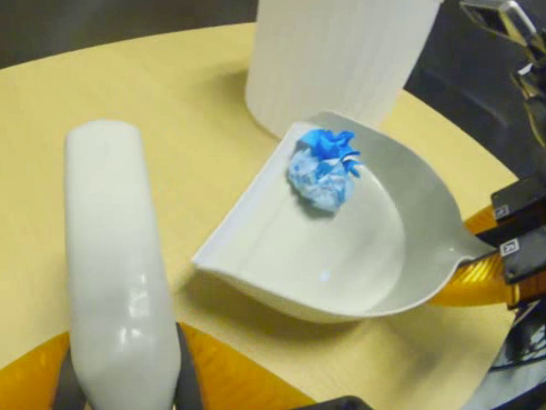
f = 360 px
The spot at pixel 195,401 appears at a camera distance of 9.3 cm.
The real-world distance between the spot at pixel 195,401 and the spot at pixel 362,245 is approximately 23.5 cm.
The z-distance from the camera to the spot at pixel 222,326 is 22.7 cm.
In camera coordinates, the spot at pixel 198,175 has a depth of 31.2 cm.
